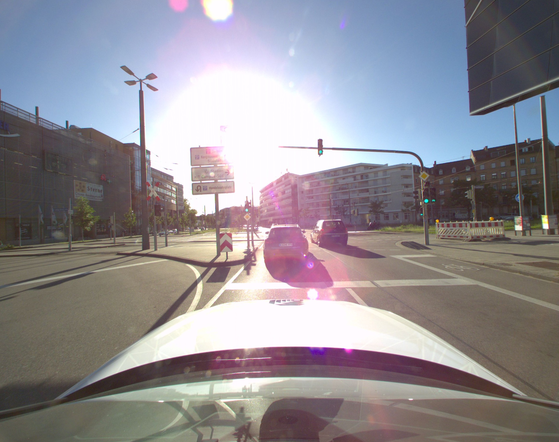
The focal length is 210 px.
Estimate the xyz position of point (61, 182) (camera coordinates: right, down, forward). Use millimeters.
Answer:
(-45740, -7669, 43018)

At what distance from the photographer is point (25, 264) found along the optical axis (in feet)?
37.1

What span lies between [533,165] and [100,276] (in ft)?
313

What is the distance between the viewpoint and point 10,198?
3465cm

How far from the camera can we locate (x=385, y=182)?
6905cm

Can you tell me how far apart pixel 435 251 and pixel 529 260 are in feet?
9.49

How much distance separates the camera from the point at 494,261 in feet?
21.8

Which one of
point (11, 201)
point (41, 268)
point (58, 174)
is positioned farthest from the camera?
point (58, 174)

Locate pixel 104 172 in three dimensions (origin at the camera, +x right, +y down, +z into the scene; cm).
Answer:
(-4623, -1205, 5390)

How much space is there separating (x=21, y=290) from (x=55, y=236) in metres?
52.3

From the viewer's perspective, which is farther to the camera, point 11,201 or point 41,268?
point 11,201

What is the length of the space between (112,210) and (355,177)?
2917 inches

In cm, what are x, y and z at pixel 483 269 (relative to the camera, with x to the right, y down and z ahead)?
(589, 143, 615)

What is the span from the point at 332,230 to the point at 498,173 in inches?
3272

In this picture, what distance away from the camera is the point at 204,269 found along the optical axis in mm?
7274

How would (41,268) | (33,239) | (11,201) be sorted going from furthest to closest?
1. (33,239)
2. (11,201)
3. (41,268)

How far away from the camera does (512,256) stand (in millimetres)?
7176

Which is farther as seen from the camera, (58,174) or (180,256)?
(58,174)

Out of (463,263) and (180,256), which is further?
(180,256)

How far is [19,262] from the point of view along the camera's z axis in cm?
1260

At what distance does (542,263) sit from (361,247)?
6560mm

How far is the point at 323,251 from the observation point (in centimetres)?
1030

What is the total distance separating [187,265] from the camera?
318 inches
